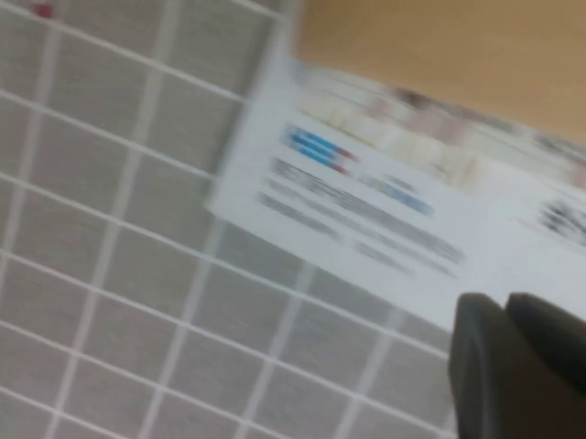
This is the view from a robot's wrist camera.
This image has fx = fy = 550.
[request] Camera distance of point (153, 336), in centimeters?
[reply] 29.2cm.
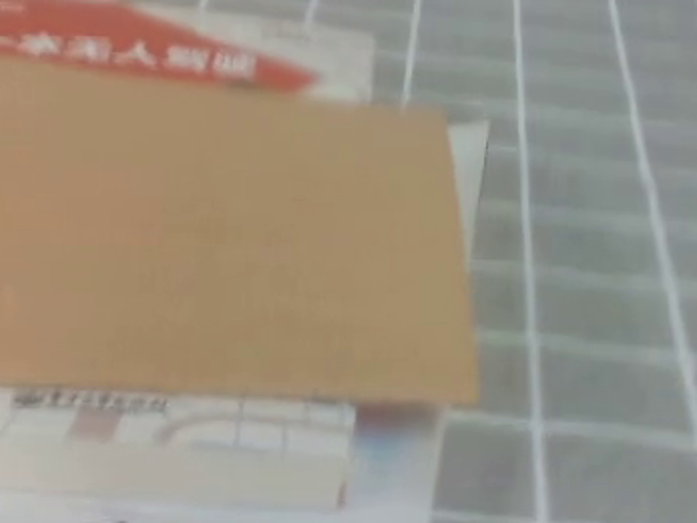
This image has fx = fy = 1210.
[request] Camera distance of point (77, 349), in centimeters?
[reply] 30.6cm.
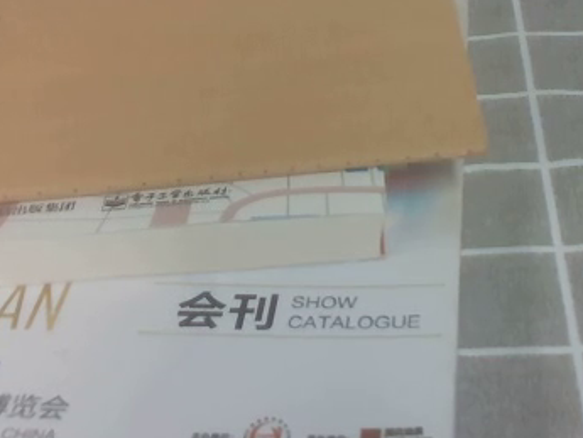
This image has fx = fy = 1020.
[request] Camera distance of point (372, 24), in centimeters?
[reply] 33.9cm.
